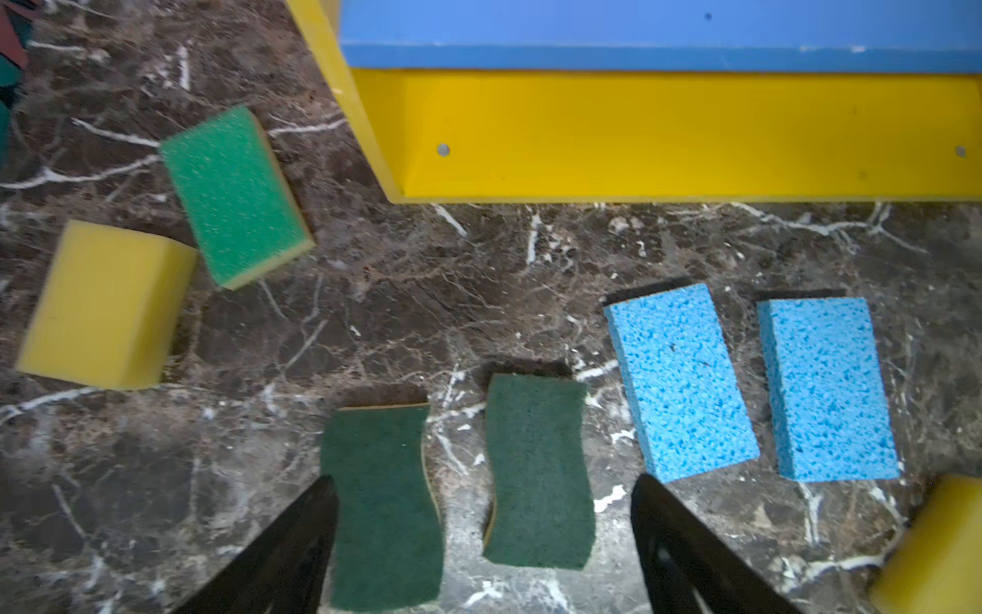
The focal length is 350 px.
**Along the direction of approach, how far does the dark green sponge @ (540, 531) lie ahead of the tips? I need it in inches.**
The fingertips would come level with the dark green sponge @ (540, 531) after a forward move of 2.9 in.

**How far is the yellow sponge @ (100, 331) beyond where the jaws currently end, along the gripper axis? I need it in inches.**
The along-axis distance from the fingertips to the yellow sponge @ (100, 331) works out to 5.3 in.

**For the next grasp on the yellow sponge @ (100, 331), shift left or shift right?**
To center on the yellow sponge @ (100, 331), the arm must translate left.

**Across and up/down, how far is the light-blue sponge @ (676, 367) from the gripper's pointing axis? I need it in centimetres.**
To line the gripper up with the light-blue sponge @ (676, 367) in its own frame, it should move 14.5 cm right and 6.8 cm down.

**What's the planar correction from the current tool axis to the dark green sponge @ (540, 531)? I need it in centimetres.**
To center the dark green sponge @ (540, 531) on the tool axis, the gripper moves 4.0 cm right and 13.9 cm down.

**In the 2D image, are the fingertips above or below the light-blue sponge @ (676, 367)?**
The fingertips appear below the light-blue sponge @ (676, 367) in the 2D image.

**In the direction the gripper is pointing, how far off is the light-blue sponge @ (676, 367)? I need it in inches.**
The approach depth from the fingertips to the light-blue sponge @ (676, 367) is about 5.5 in.

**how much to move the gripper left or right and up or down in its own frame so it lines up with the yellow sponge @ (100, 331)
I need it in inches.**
The alignment correction needed for the yellow sponge @ (100, 331) in the gripper's frame is 9.7 in left and 1.3 in down.

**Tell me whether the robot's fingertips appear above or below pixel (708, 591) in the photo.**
The robot's fingertips appear above pixel (708, 591) in the photo.

